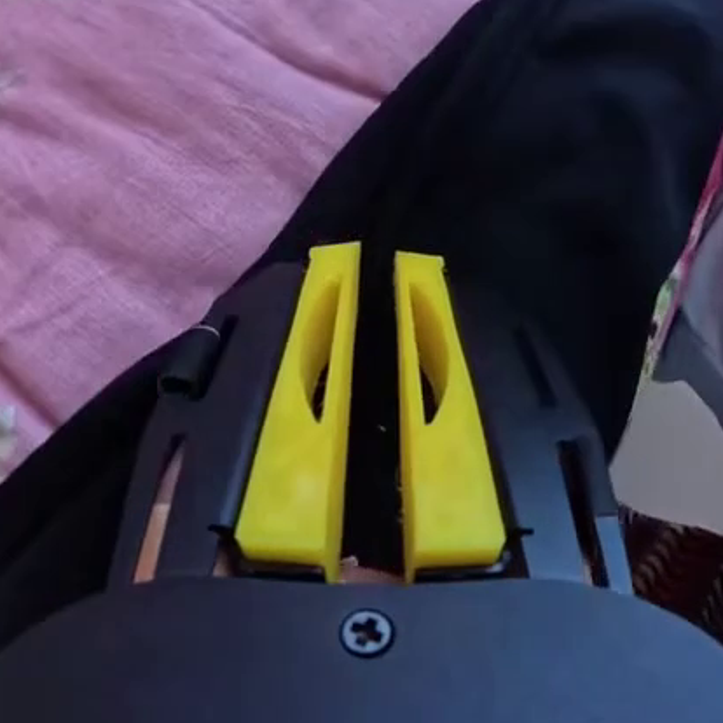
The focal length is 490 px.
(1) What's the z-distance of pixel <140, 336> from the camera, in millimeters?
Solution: Estimated at 161mm.
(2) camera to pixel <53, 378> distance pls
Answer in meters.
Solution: Around 0.155m.
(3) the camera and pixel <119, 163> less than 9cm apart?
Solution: No.
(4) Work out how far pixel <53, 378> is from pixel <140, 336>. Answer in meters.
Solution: That's roughly 0.036m.
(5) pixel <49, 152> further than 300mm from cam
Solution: No.
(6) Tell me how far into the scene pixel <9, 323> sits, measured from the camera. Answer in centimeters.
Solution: Somewhere near 15.3cm.
